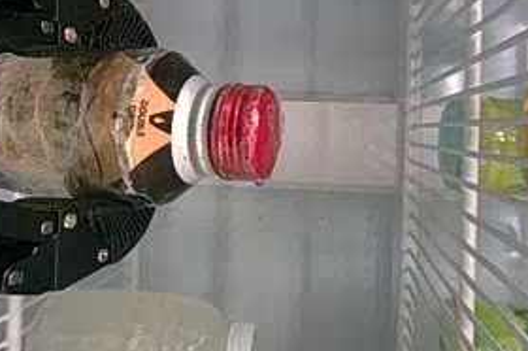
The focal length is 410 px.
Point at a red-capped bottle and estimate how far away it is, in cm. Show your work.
Pixel: (68, 125)
Edge pixels: (113, 55), (113, 189)
Span in the image = 189 - 55 = 134 px
True span ≈ 5.0 cm
Depth = focal length · true span / span in the image = 410 · 5.0 / 134 = 15.3 cm
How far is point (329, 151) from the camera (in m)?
0.415
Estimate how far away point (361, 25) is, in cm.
42.5
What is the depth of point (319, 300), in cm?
42.9
